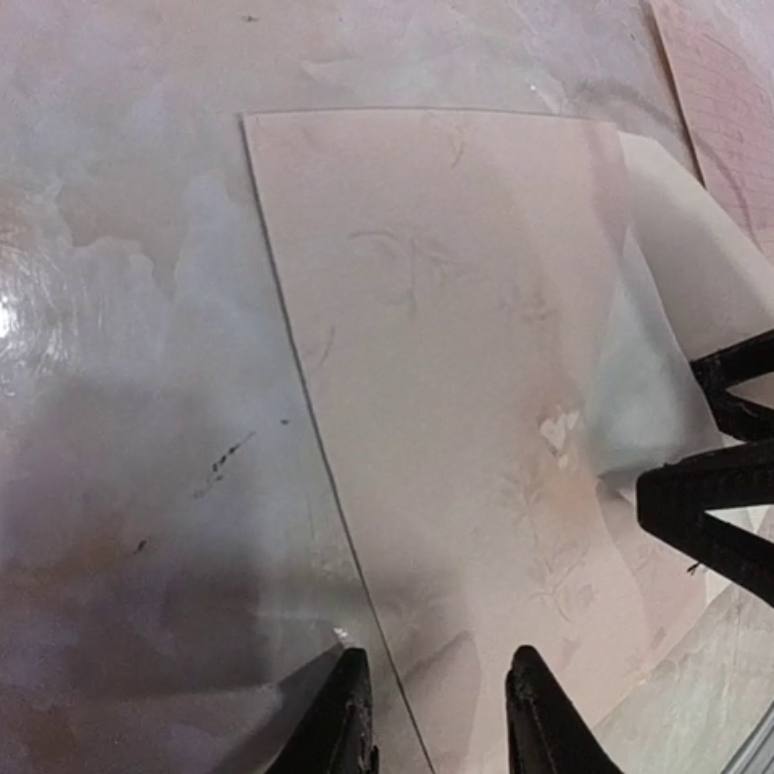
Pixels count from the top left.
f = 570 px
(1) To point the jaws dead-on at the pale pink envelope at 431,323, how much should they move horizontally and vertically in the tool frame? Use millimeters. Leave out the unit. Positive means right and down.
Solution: -1, -49
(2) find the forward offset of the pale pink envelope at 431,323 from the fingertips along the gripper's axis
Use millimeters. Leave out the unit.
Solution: 43
